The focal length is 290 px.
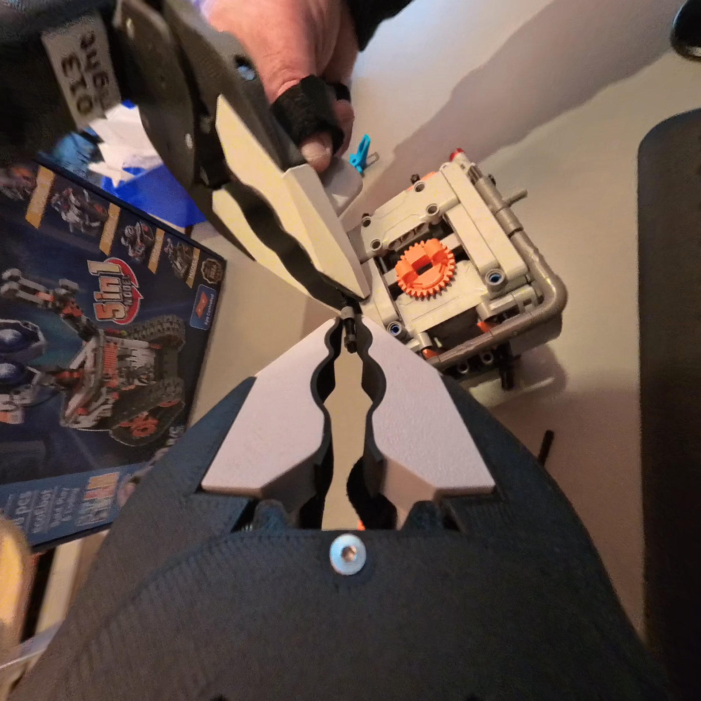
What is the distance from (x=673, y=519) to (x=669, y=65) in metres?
0.284

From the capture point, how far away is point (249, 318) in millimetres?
348

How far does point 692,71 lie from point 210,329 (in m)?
0.468

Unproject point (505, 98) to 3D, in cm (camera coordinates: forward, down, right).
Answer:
(24.6, -21.1, 12.9)

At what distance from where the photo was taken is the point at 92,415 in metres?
0.276

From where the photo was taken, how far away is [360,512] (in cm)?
23.9

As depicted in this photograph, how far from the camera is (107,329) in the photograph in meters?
0.279

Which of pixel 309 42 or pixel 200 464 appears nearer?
pixel 200 464

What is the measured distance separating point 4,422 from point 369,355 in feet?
1.004

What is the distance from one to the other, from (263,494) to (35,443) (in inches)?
12.11

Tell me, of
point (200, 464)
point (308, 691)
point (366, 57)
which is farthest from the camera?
point (366, 57)

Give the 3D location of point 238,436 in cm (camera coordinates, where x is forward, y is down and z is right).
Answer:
(7.5, 2.2, -2.8)

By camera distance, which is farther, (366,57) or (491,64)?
(366,57)

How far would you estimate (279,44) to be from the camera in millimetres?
130

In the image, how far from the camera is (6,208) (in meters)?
0.216

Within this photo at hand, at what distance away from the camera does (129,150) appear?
0.300m

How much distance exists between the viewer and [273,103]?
0.131m

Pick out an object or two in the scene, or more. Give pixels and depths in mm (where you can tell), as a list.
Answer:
- orange gear [425,274]: 141 mm
- blue bin [159,190]: 351 mm
- brick block [460,273]: 135 mm
- bench [569,171]: 214 mm
- small grey-and-black pin [348,329]
